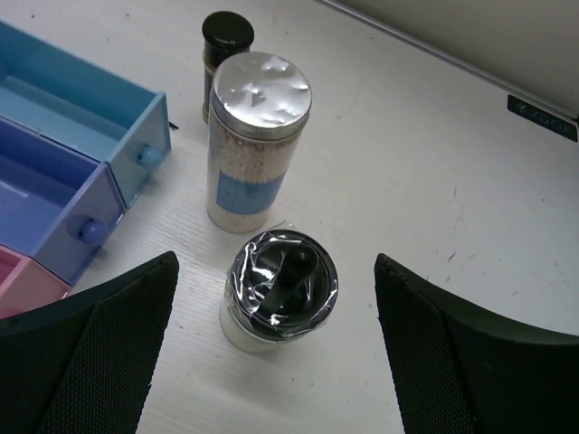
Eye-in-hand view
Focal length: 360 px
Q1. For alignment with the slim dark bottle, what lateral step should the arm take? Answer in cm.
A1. Left 4.3cm.

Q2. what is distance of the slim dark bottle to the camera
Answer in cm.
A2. 27.4cm.

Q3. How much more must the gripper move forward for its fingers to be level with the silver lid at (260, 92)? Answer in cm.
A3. 10.0cm.

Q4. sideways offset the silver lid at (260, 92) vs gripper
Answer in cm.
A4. Left 1.1cm.

